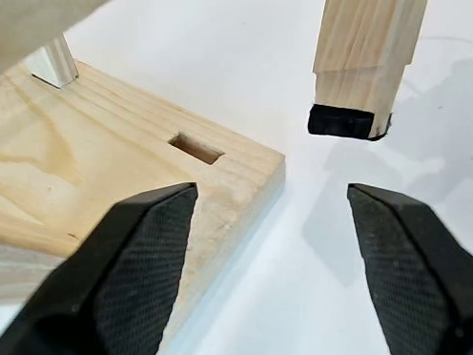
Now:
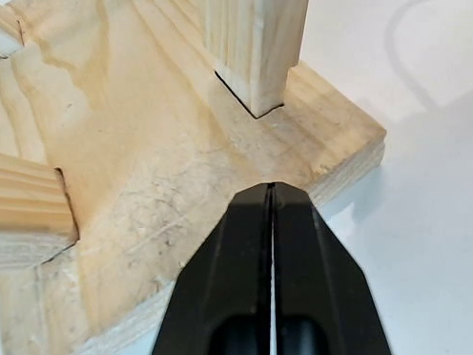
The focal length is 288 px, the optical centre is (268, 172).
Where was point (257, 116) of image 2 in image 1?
moved
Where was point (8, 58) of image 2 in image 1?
out of view
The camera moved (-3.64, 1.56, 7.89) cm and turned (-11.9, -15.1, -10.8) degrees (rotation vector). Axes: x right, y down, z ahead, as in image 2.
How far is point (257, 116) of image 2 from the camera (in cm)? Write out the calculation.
In image 1: it moved, so can't triangulate
Depth by eye ≈ 12.0 cm
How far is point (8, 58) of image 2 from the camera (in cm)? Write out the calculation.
In image 1: out of view, so can't triangulate
Depth by eye ≈ 17.1 cm
